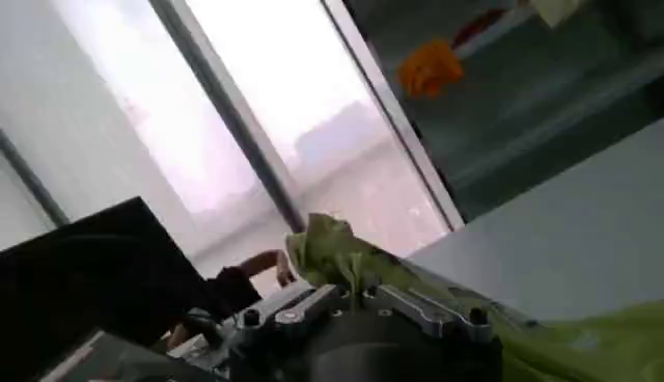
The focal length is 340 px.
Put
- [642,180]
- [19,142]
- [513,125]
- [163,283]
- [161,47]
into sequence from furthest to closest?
[19,142] > [161,47] > [513,125] > [163,283] > [642,180]

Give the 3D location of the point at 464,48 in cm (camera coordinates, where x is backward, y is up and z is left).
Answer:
(-109.3, 47.2, -42.1)

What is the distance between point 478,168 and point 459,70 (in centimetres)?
32.0

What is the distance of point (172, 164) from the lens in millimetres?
1886

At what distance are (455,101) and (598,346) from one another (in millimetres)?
1322

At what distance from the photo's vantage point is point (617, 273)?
33.9cm

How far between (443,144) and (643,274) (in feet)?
3.981

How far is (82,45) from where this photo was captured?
5.827 ft

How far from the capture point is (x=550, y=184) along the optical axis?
590 mm

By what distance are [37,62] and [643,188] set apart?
2511mm

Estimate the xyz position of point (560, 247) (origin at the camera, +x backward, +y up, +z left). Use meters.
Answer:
(-0.423, -0.065, -0.283)

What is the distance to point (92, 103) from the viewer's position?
183.8cm

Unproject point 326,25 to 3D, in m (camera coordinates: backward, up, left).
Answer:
(-1.629, 0.811, 0.032)

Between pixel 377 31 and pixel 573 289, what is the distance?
1.360m

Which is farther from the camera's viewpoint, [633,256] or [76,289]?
[76,289]

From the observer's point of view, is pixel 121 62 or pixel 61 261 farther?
pixel 121 62

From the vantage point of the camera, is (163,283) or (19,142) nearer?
(163,283)

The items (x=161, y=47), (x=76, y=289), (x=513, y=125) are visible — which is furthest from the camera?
(x=161, y=47)

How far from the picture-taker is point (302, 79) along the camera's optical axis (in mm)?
1707

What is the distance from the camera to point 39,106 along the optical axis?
186.7 centimetres

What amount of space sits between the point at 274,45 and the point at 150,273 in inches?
50.07

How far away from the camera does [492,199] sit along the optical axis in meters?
1.486

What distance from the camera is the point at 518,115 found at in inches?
54.79
